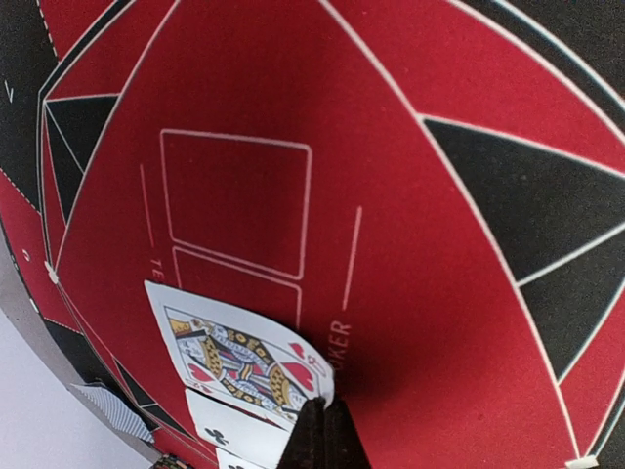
Subtracting the depth of point (229, 97) from that of point (181, 252) gives 2.9 centimetres.
The camera's distance to point (74, 227) comes out to 11.9 centimetres.
Point (270, 62) has a depth from the camera of 6.2 centimetres.
From the look of it, point (229, 217) is 8.4 centimetres from the camera.
